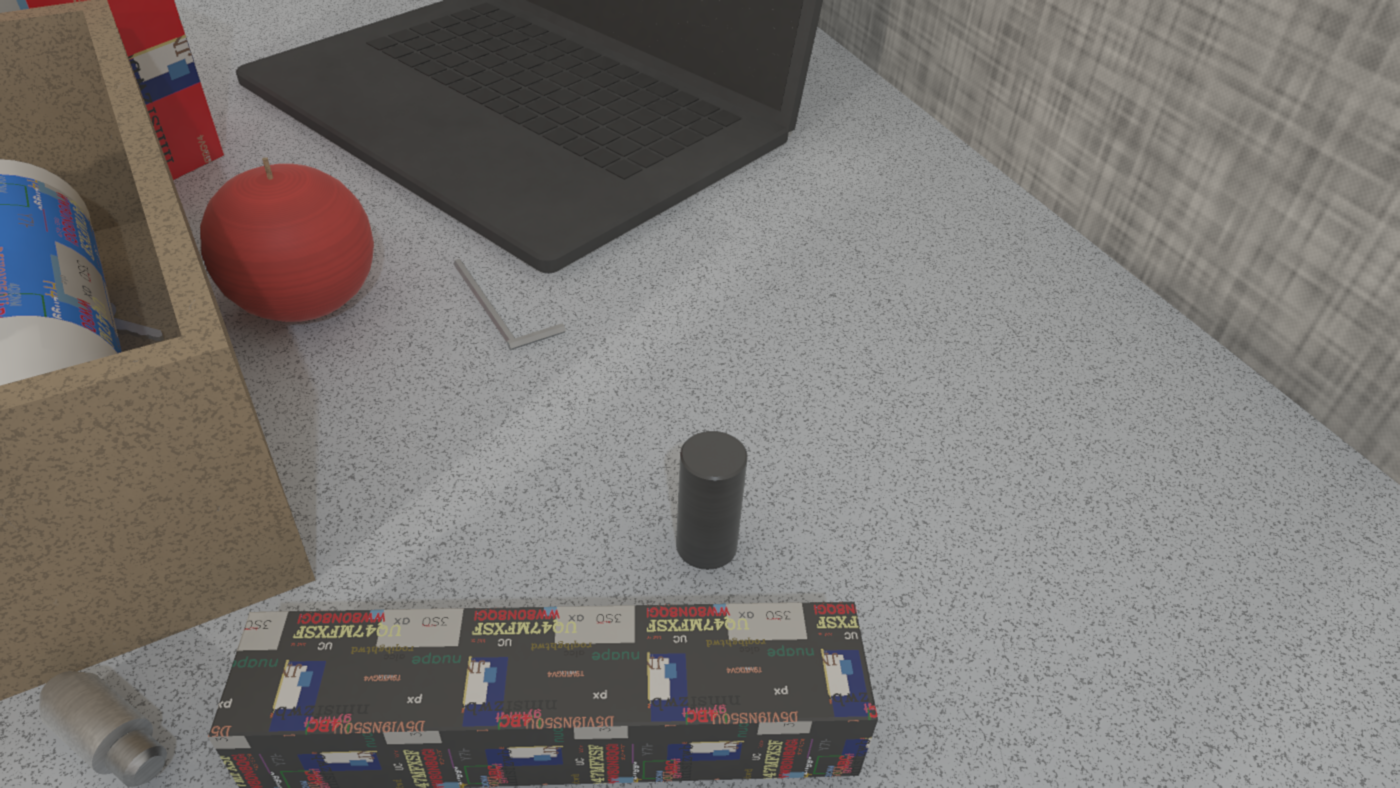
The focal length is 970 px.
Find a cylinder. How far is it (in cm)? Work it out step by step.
Position in the image: (710, 499)
Edge pixels: (678, 498), (742, 502)
Size in the image = sqrt((742 - 678)**2 + (502 - 498)**2) = 64 px
Real size ~ 2.4 cm
Distance from the camera = focal length * real size / size in the image = 970 * 2.4 / 64 = 36.4 cm
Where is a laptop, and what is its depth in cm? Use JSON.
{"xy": [553, 107], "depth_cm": 64.7}
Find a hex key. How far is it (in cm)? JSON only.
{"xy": [498, 319], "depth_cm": 49.6}
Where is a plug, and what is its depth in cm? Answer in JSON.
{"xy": [101, 727], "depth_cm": 31.2}
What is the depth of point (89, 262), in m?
0.436
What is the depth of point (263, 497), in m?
0.342
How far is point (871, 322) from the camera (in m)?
0.516
